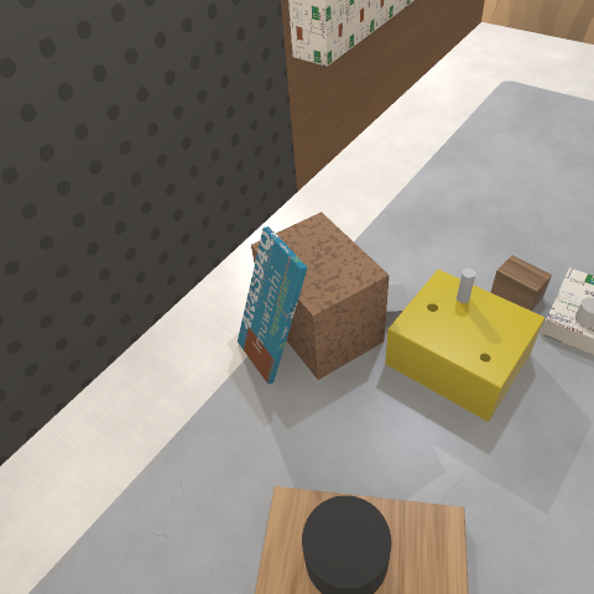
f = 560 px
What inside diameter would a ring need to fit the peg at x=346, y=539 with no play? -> 40 mm
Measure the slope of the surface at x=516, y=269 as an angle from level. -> 0°
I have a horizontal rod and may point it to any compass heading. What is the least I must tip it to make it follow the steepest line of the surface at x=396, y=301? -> 0°
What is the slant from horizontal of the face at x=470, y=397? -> 90°
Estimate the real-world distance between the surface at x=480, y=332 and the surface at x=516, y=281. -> 65 mm
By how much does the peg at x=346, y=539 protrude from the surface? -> 25 mm
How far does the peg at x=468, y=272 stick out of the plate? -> 22 mm
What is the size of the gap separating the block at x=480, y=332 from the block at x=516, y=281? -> 30 mm
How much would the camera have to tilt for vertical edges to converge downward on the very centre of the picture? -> 42°
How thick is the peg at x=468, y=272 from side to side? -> 8 mm
